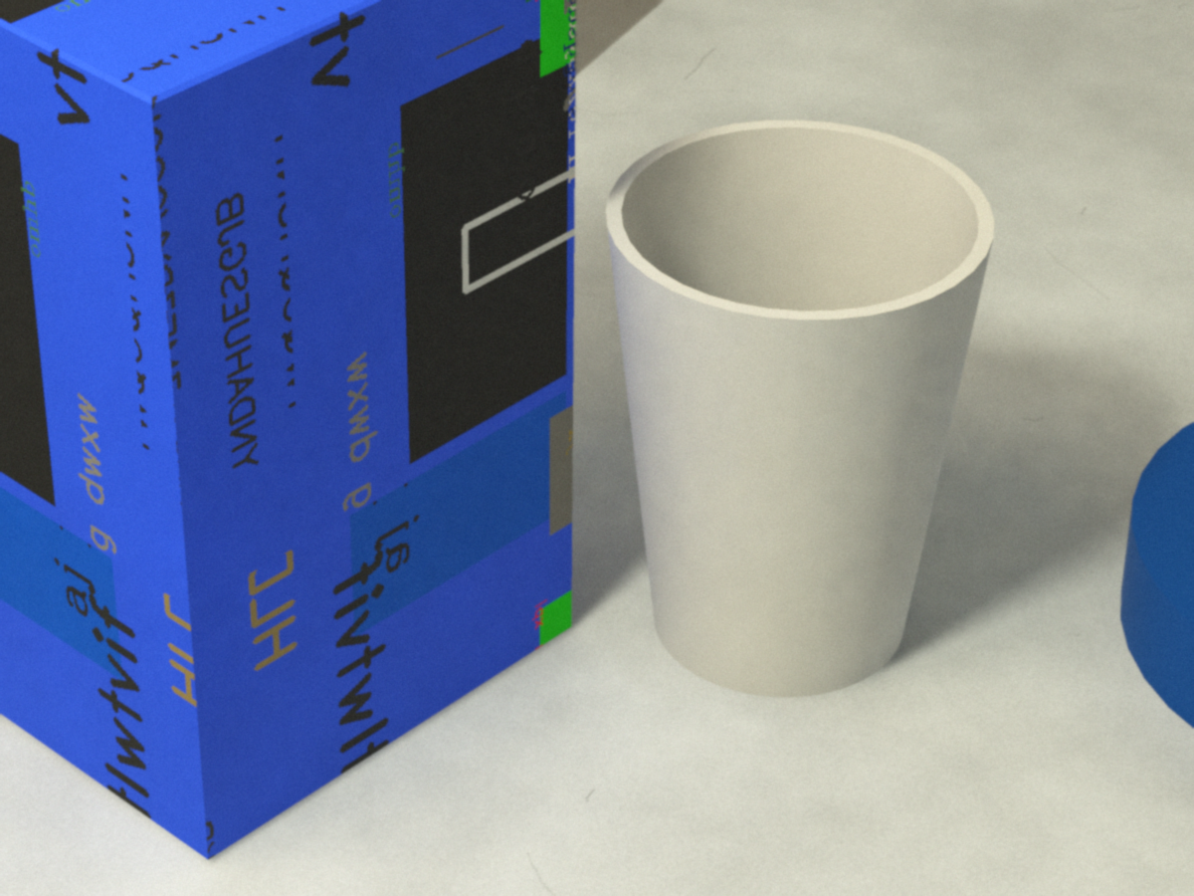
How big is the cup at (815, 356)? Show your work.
Actual span ≈ 11.5 cm
Edges: (788, 120), (854, 683)
Apparent span = √((854 - 788)² + (683 - 120)²) = 567 px
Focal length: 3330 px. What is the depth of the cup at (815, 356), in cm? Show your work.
Distance = focal length · actual span / apparent span = 3330 · 11.5 / 567 = 67.5 cm
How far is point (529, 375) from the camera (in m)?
0.651
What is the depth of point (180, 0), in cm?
57.2
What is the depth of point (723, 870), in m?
0.637
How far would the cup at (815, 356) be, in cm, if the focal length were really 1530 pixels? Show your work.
Distance = focal length · actual span / apparent span = 1530 · 11.5 / 567 = 31.0 cm
